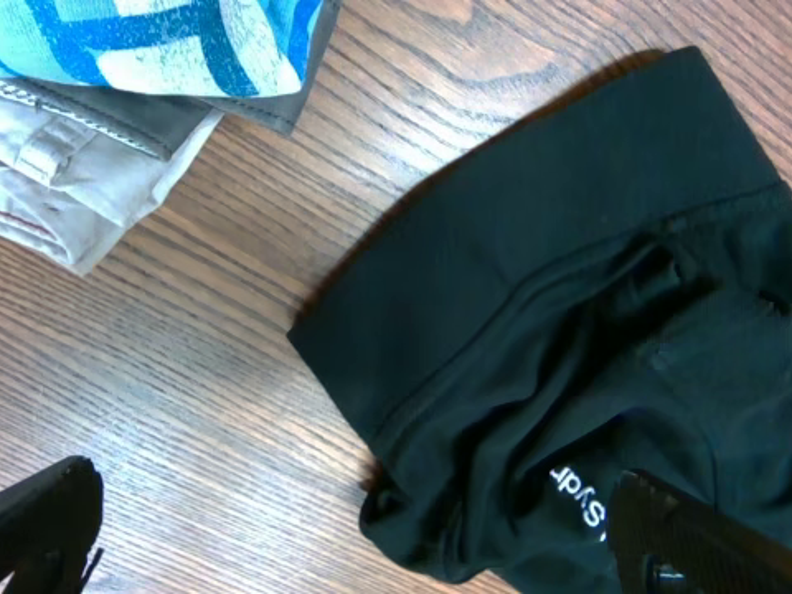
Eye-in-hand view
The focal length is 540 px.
[request] How far left/right, up/down and in/out from the fingertips is the blue striped cloth @ (212, 48)? Give it in m.
[reply] The three-part move needed to put the fingertips on the blue striped cloth @ (212, 48) is 0.031 metres left, 0.070 metres up and 0.056 metres forward.
[request] How far off is the dark cloth @ (578, 329) from whoever took this picture? Give it in m.
[reply] Looking through the camera, the dark cloth @ (578, 329) is about 0.213 metres away.
[request] Left of the end effector or right of it, where's the white logo?
[reply] To bring the tool in line with the white logo, nudge it right.
[request] How far left or right of the fingertips is the dark cloth @ (578, 329)? Give it in m.
[reply] Measured left/right from the fingertips, the dark cloth @ (578, 329) sits 0.088 metres right.
[request] Distance the end effector must still advance to come level with the white logo? Give it in m.
[reply] The approach-axis offset between the TCP and the white logo is 0.081 metres.
